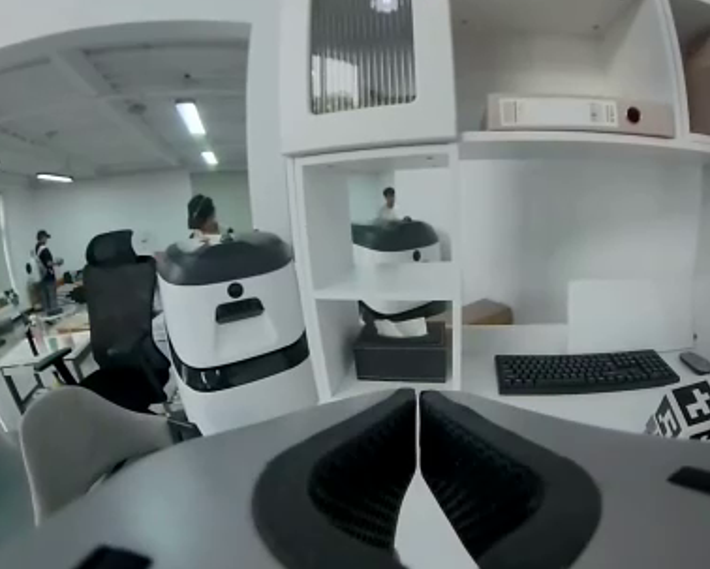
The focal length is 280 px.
Q1. What's the distance from my viewpoint to the white appliance near (x=237, y=331)? Round it. Don't use digits.
A1. one hundred one centimetres

Q2. Has the surface at (x=239, y=77) got more than 100 centimetres of space between it and the camera?
A2. yes

Q3. I'd like the distance from the camera to the surface at (x=243, y=160). Round it. Don't use digits.
A3. four hundred thirty centimetres

Q4. How far is the white appliance near (x=237, y=331) to the surface at (x=410, y=374)? Round it. Don't use digits.
A4. sixty-six centimetres

